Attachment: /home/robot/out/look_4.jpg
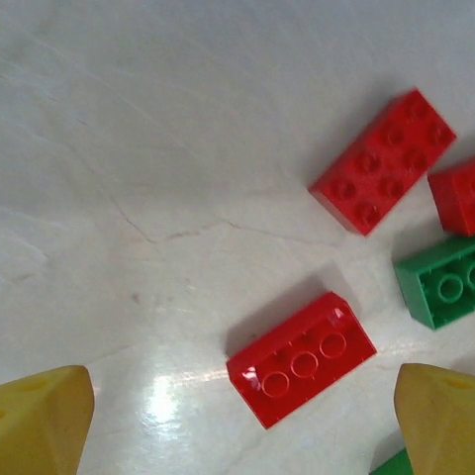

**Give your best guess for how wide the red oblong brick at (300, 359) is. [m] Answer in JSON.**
{"result_m": 0.036}

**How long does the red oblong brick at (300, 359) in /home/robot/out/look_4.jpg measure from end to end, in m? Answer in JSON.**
{"result_m": 0.064}

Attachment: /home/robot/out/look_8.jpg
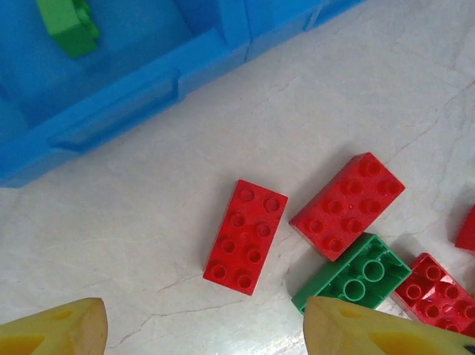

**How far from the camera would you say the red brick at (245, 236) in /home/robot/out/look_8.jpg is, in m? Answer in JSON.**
{"result_m": 0.197}

